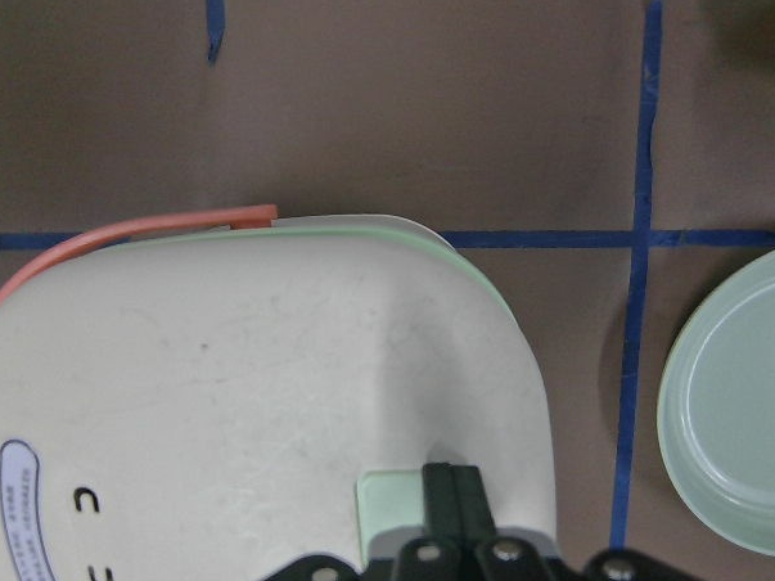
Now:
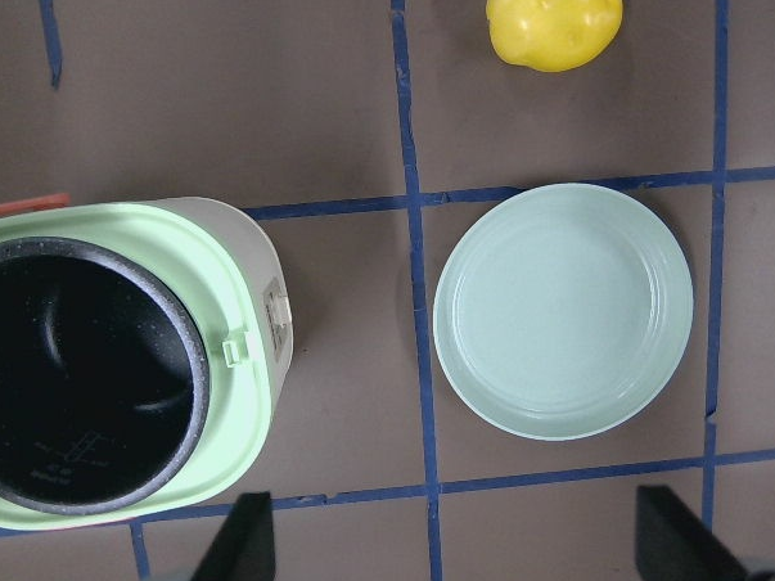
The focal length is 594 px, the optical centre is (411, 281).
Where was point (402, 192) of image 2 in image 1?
[628, 226]
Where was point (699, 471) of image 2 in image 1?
out of view
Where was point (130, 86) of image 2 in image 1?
[305, 68]
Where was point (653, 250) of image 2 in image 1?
out of view
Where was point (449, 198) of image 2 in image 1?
[687, 239]
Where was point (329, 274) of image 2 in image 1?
[522, 322]
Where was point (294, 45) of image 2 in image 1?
[518, 30]
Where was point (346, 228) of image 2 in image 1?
[551, 266]
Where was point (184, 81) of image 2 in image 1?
[373, 66]
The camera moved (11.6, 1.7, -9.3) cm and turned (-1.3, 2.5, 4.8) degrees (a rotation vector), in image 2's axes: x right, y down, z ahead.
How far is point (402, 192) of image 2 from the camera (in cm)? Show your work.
Match in image 1: (628, 226)
Lens distortion: small
With the camera's turn undone = (628, 226) rotated by (1.3, -2.5, -4.8) degrees = (594, 197)
Disparity in x = 594 - 402 = 192 px
Pixels from centre = 594 - 411 = 183 px
Depth = (focal length * move right - pixels from centre * move ahead) / disparity = (594 * 11.6 - 183 * (-9.3)) / 192 = (6890.4 - (-1701.9)) / 192 = 8592.3 / 192 = 44.8 cm
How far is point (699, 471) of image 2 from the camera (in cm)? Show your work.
Match in image 1: out of view, so can't triangulate
Estimated depth ≈ 50.9 cm
